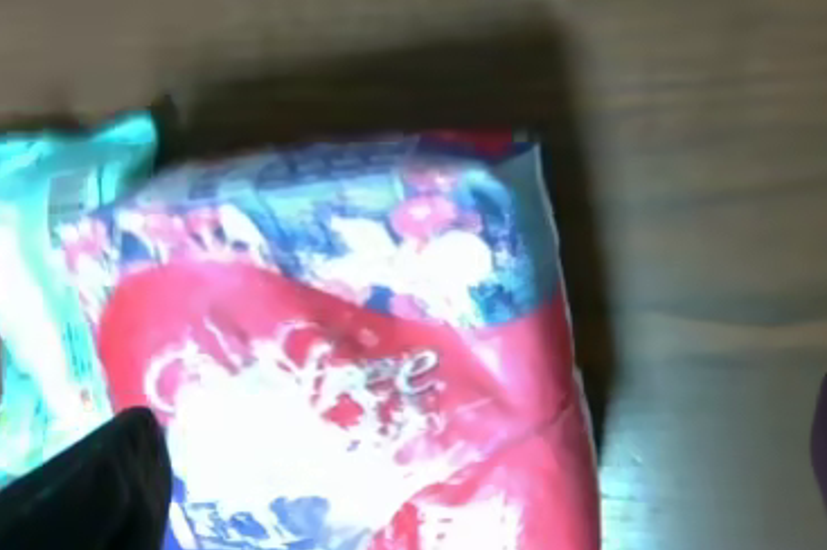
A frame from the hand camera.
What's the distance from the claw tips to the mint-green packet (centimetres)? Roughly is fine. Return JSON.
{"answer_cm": 20}

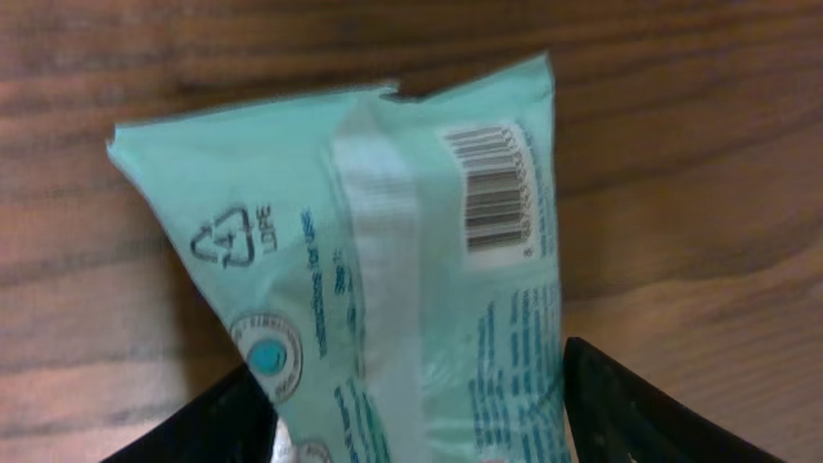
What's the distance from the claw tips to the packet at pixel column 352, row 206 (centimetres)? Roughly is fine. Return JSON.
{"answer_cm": 5}

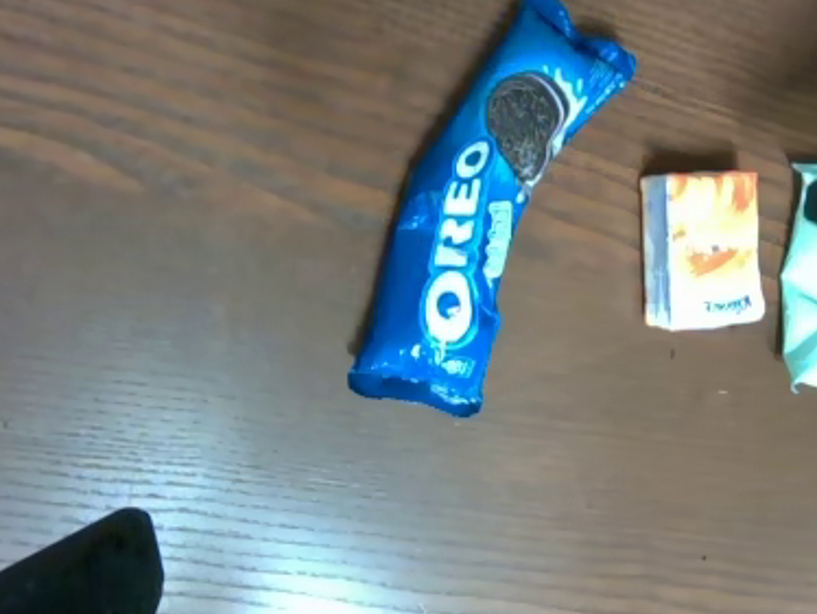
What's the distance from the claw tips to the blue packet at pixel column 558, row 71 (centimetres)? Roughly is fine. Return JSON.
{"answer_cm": 25}

